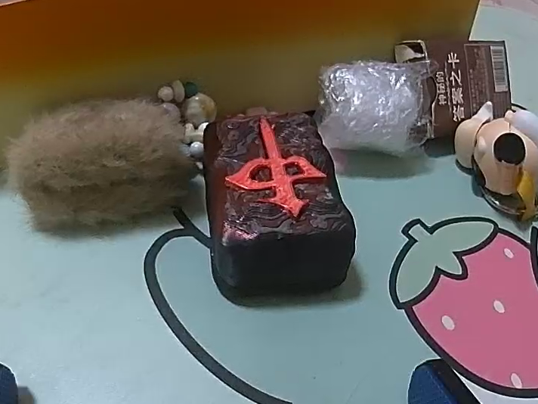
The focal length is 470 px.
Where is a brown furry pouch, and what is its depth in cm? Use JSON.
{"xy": [98, 164], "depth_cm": 13.9}
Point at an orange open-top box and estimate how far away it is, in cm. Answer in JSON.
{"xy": [185, 35], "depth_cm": 15.3}
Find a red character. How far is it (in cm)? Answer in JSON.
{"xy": [282, 197], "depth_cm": 12.3}
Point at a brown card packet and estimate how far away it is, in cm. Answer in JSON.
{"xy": [468, 85], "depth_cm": 17.1}
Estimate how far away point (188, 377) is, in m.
0.121
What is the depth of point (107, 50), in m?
0.148
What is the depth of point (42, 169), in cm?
13.7
